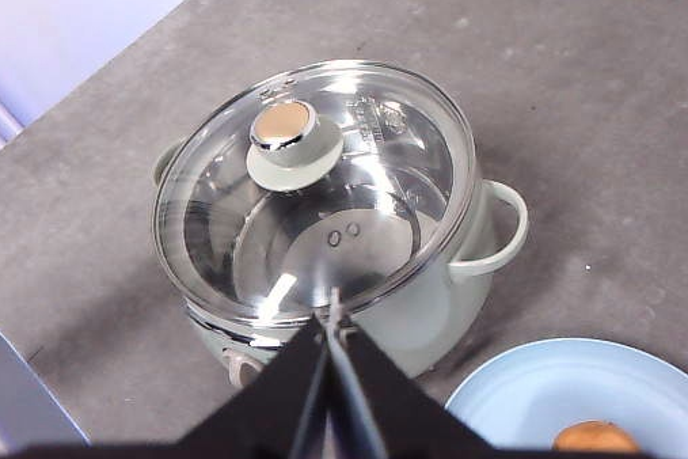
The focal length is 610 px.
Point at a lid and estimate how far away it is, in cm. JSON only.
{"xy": [372, 162], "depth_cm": 51.9}
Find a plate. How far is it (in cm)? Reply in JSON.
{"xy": [539, 387], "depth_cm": 43.1}
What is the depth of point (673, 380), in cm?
40.1
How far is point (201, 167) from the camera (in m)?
0.488
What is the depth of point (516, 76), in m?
0.634
